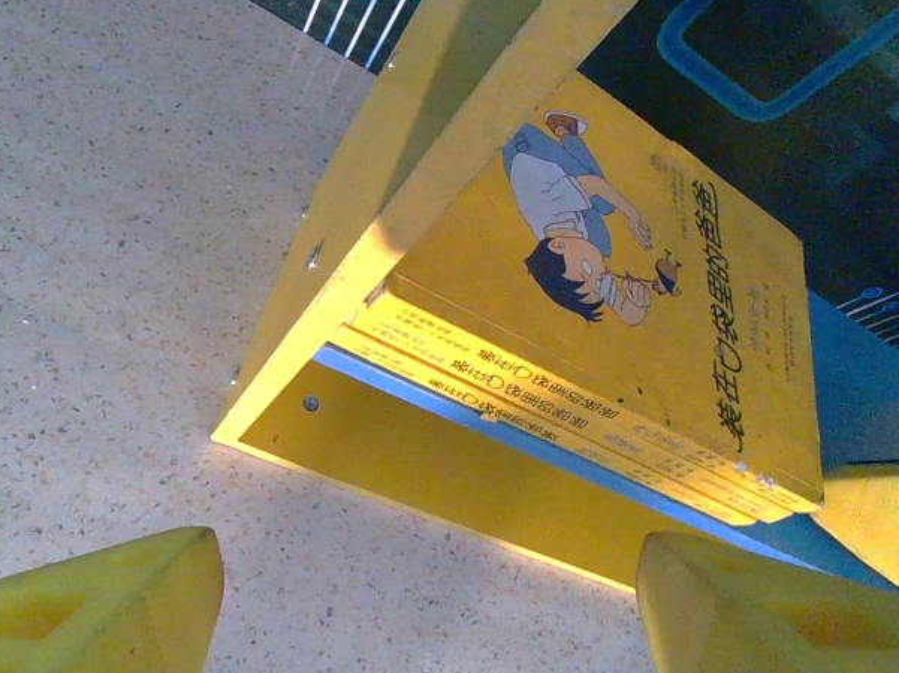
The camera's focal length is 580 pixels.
1. Does the hand's line of travel pass the yellow books located at 630,319 at a distance of 1 inch or less?
(1) No
(2) Yes
(1)
2. how far in front of the tool tip is the yellow books located at 630,319, along the approach
(1) 5.3 inches
(2) 2.6 inches
(3) 3.7 inches
(1)
